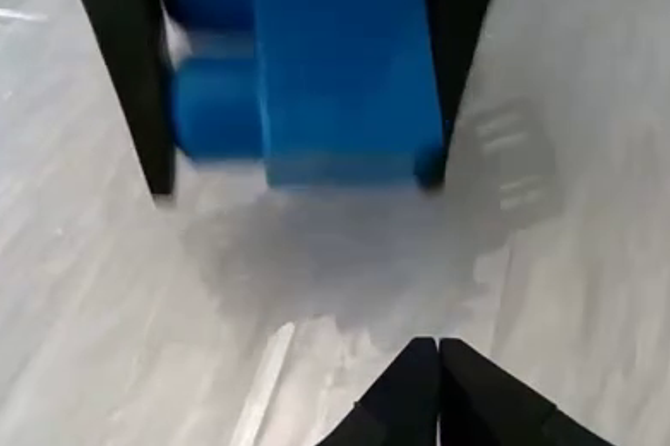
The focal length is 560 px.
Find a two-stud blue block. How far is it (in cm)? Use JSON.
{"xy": [304, 81], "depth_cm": 11.2}
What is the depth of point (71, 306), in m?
0.16
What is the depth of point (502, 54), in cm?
19.5
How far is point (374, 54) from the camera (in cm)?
11.4
